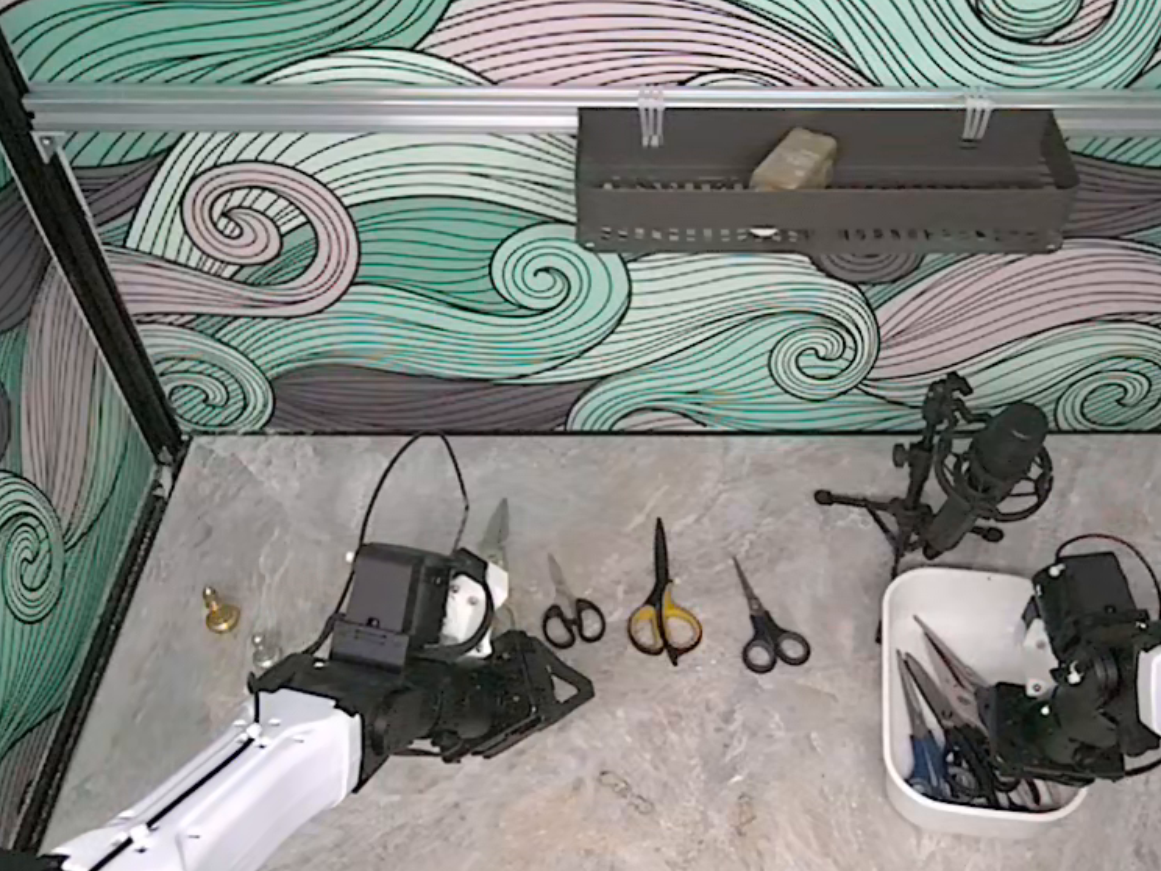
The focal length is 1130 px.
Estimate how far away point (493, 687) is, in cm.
78.6
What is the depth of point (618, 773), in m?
0.979
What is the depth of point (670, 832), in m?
0.947
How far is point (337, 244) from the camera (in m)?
1.103
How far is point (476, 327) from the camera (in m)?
1.180
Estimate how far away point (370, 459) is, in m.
1.219
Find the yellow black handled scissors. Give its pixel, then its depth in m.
(662, 620), 1.070 m
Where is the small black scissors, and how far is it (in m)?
(565, 618), 1.087 m
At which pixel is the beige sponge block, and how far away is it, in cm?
(799, 159), 92.7 cm
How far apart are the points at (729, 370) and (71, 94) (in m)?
0.662
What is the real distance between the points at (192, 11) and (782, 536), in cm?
70.6
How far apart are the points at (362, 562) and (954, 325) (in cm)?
72.3
